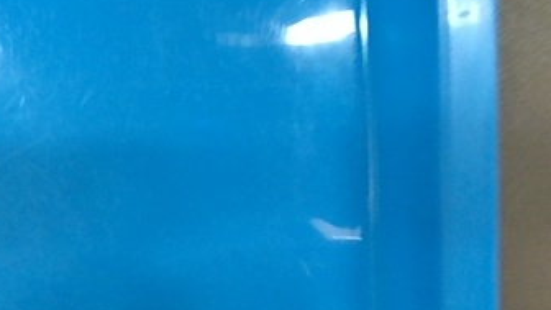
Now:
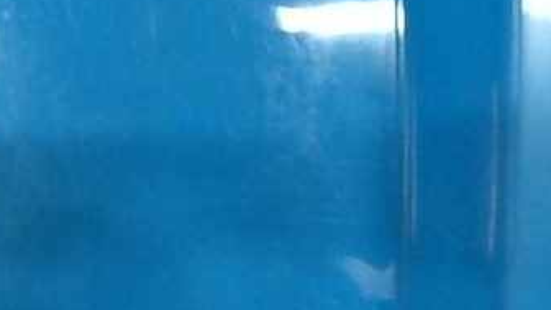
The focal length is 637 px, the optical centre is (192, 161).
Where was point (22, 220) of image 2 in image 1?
[69, 268]
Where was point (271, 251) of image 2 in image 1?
[265, 289]
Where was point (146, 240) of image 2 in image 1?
[167, 282]
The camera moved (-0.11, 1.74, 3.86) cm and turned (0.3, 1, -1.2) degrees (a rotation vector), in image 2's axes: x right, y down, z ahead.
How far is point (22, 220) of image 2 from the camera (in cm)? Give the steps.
In image 1: (69, 268)
Lens distortion: small
Corrected for the turn = (69, 268) rotated by (-0.3, -1, 1.2) degrees = (55, 269)
Disparity in y = 269 − 220 = 49 px
Pixels from centre = 269 − 161 = 108 px
Depth = (focal length × move down − pixels from centre × move ahead) ÷ disparity = (637 × 1.74 − 108 × 3.86) ÷ 49 = (1108.38 − 416.88) ÷ 49 = 691.5 ÷ 49 = 14.1 cm
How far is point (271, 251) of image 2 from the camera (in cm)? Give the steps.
In image 1: (265, 289)
Lens distortion: small
Corrected for the turn = (265, 289) rotated by (-0.3, -1, 1.2) degrees = (251, 294)
Disparity in y = 294 − 251 = 43 px
Pixels from centre = 294 − 161 = 133 px
Depth = (focal length × move down − pixels from centre × move ahead) ÷ disparity = (637 × 1.74 − 133 × 3.86) ÷ 43 = (1108.38 − 513.38) ÷ 43 = 595 ÷ 43 = 13.8 cm
